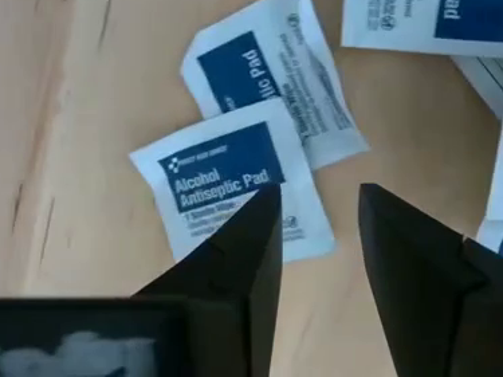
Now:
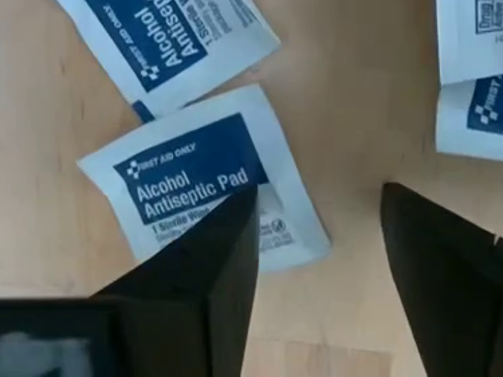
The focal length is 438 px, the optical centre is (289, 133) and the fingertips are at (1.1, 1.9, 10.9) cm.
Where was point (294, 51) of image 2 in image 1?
[376, 156]
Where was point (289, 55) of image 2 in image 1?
[370, 158]
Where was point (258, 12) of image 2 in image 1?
[353, 121]
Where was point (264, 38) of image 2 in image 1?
[354, 141]
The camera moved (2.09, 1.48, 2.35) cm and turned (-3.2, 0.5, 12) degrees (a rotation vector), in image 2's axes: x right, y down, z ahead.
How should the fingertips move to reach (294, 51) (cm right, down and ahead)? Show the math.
Match in image 1: (376, 156)
Lens distortion: small
With the camera's turn undone = (376, 156) rotated by (3.2, -0.5, -12) degrees = (372, 114)
Disparity in x = 372 - 294 = 78 px
Pixels from centre = 372 - 289 = 83 px
Depth = (focal length × move right - pixels from centre × move ahead) / disparity = (438 × 2.09 - 83 × 2.35) / 78 = (915.42 - 195.05) / 78 = 720.37 / 78 = 9.2 cm
Right of the camera = (x - centre x) × depth / focal length = (294 - 289) × 9.2 / 438 = 0.1 cm
Down from the camera = (y - centre y) × depth / focal length = (51 - 133) × 9.2 / 438 = -1.7 cm
From the fingertips = (right, down, depth) - fingertips = (0.1, -1.7, 9.2) - (1.1, 1.9, 10.9) = (-1.0, -3.6, -1.7) cm
Between the fingers? no
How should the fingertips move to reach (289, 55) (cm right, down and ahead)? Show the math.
Match in image 1: (370, 158)
Lens distortion: small
With the camera's turn undone = (370, 158) rotated by (3.2, -0.5, -12) degrees = (367, 117)
Disparity in x = 367 - 289 = 78 px
Pixels from centre = 367 - 289 = 78 px
Depth = (focal length × move right - pixels from centre × move ahead) / disparity = (438 × 2.09 - 78 × 2.35) / 78 = (915.42 - 183.3) / 78 = 732.12 / 78 = 9.4 cm
Right of the camera = (x - centre x) × depth / focal length = (289 - 289) × 9.4 / 438 = 0.0 cm
Down from the camera = (y - centre y) × depth / focal length = (55 - 133) × 9.4 / 438 = -1.7 cm
From the fingertips = (right, down, depth) - fingertips = (0.0, -1.7, 9.4) - (1.1, 1.9, 10.9) = (-1.1, -3.6, -1.5) cm
Between the fingers? no
